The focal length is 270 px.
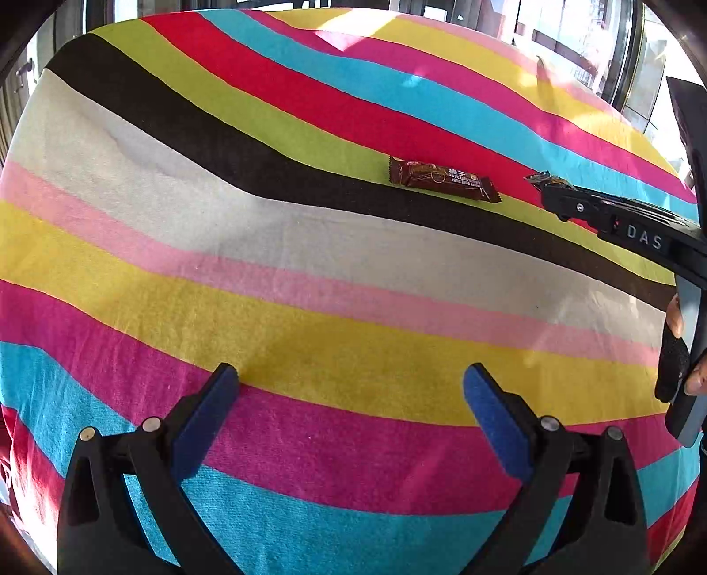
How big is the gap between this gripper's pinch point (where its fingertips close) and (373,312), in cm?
2.8

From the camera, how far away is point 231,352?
0.119m

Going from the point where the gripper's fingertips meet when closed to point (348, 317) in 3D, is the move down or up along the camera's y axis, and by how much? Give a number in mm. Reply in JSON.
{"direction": "up", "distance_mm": 21}

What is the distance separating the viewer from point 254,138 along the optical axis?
182 millimetres

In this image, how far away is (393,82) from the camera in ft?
0.771

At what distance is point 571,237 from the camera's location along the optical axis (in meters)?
0.207

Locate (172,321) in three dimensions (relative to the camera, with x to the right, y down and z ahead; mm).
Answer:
(-98, 17, 124)

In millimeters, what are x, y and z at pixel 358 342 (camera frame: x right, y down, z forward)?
(3, 25, 129)

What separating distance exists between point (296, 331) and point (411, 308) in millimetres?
61

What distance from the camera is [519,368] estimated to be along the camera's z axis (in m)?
0.124

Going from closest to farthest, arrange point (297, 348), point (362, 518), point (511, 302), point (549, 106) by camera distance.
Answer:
point (362, 518), point (297, 348), point (511, 302), point (549, 106)

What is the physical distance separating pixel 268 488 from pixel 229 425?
3.2 centimetres

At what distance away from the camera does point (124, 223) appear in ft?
0.425

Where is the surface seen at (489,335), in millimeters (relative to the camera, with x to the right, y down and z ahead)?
(76, 25, 136)

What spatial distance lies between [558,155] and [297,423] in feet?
1.323

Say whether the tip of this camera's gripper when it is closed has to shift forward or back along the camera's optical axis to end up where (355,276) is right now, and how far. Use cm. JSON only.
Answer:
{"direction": "forward", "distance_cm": 2.2}

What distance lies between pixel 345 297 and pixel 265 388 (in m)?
0.062

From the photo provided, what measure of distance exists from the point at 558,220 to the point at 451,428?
24.6 centimetres

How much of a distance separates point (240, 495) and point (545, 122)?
0.453 metres

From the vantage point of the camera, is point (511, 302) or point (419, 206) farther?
point (419, 206)

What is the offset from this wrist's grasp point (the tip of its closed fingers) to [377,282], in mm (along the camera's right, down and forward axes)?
(14, -39, 20)

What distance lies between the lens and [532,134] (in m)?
0.245

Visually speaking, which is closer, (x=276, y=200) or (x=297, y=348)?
(x=297, y=348)

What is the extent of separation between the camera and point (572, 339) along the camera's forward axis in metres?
0.136

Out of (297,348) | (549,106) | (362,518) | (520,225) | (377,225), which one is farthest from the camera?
(549,106)

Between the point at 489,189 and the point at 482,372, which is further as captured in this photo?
the point at 489,189

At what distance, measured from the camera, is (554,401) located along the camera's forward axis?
0.112 metres
